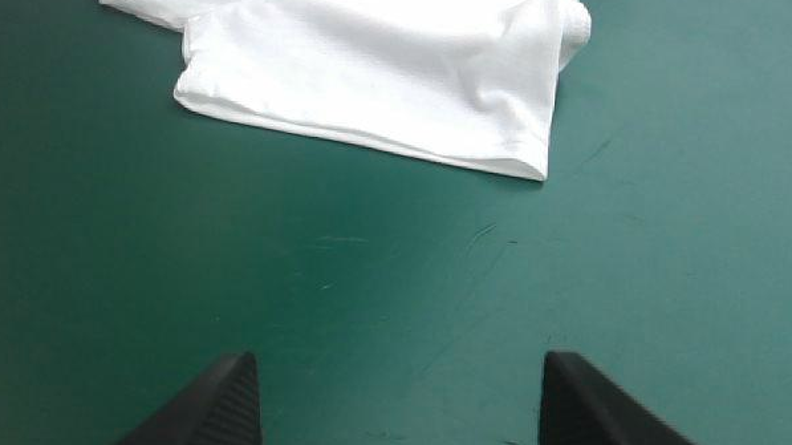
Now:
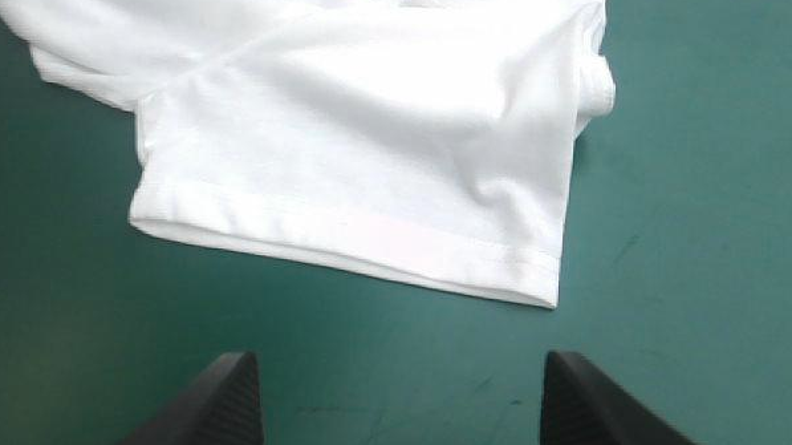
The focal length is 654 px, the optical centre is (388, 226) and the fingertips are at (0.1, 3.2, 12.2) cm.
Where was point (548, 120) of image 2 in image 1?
[539, 38]
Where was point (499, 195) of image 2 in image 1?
[497, 101]
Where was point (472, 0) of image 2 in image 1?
out of view
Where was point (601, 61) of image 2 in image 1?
[580, 4]
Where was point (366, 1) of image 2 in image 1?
out of view
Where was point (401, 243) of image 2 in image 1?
[413, 131]
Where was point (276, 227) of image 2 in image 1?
[303, 113]
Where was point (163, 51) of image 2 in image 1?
out of view
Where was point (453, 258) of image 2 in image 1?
[457, 142]
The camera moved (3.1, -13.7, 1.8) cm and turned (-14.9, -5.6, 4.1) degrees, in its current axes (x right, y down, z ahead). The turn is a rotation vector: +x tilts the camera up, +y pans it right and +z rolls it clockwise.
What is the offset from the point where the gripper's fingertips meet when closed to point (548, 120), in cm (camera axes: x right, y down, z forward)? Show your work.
Same point in image 1: (539, 38)
Lens distortion: small
Corrected for the turn = (539, 38) rotated by (14.9, 5.6, -4.1) degrees = (609, -190)
Shift in y = -190 - 120 = -310 px
Pixels from centre = -190 - 226 = -416 px
Depth = (focal length * move down - pixels from centre * move ahead) / shift = (654 * (-13.7) - (-416) * 1.8) / (-310) = (-8959.8 - (-748.8)) / (-310) = -8211 / (-310) = 26.5 cm
Right of the camera = (x - centre x) * depth / focal length = (548 - 388) * 26.5 / 654 = 6.5 cm
Down from the camera = (y - centre y) * depth / focal length = (120 - 226) * 26.5 / 654 = -4.3 cm
From the fingertips = (right, down, depth) - fingertips = (6.5, -4.3, 26.5) - (0.1, 3.2, 12.2) = (6.4, -7.5, 14.3) cm
Between the fingers? no
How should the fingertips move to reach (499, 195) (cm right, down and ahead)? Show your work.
Same point in image 1: (497, 101)
Lens distortion: small
Corrected for the turn = (497, 101) rotated by (14.9, 5.6, -4.1) degrees = (561, -105)
Shift in y = -105 - 195 = -300 px
Pixels from centre = -105 - 226 = -331 px
Depth = (focal length * move down - pixels from centre * move ahead) / shift = (654 * (-13.7) - (-331) * 1.8) / (-300) = (-8959.8 - (-595.8)) / (-300) = -8364 / (-300) = 27.9 cm
Right of the camera = (x - centre x) * depth / focal length = (499 - 388) * 27.9 / 654 = 4.7 cm
Down from the camera = (y - centre y) * depth / focal length = (195 - 226) * 27.9 / 654 = -1.3 cm
From the fingertips = (right, down, depth) - fingertips = (4.7, -1.3, 27.9) - (0.1, 3.2, 12.2) = (4.6, -4.5, 15.7) cm
Between the fingers? no
